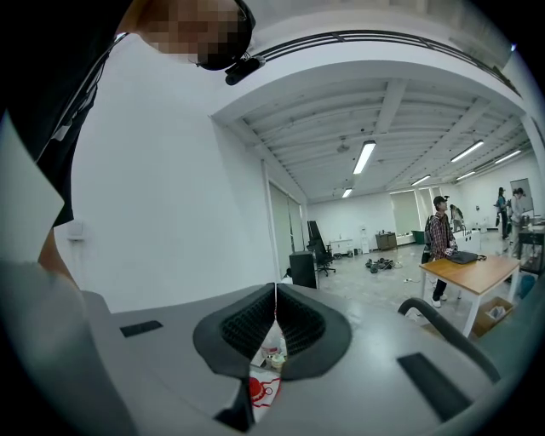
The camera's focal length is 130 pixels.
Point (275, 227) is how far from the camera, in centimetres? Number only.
276
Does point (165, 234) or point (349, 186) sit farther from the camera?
point (349, 186)
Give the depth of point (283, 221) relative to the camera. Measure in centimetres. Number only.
331
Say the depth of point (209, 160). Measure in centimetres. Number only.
101
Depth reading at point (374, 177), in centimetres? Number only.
354
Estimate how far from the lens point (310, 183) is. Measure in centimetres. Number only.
389
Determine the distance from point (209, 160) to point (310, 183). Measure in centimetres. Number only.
340
